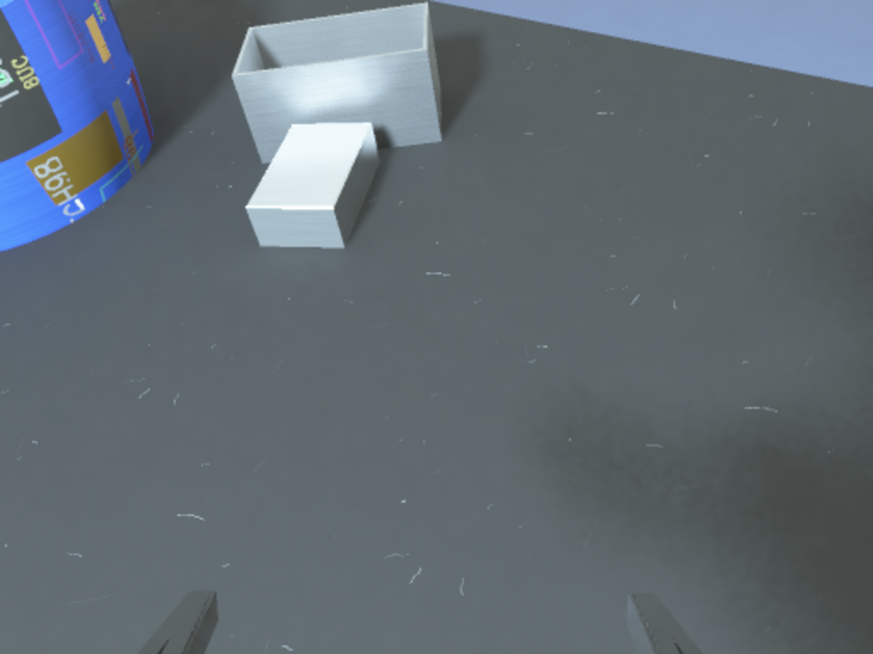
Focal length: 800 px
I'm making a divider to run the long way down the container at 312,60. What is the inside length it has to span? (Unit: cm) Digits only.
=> 11
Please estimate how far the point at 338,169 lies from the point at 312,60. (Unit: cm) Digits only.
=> 12
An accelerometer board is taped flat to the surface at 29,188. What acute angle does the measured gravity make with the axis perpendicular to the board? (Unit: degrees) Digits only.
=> 84
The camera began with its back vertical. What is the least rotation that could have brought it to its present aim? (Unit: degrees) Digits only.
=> 45
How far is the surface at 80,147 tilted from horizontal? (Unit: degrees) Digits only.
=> 85
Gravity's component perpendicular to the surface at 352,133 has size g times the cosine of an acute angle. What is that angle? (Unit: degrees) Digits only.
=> 0
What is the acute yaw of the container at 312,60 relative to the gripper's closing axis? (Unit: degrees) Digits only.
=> 0
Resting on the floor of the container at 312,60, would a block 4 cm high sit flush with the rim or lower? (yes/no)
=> yes
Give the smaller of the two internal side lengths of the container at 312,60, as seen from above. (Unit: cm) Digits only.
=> 6
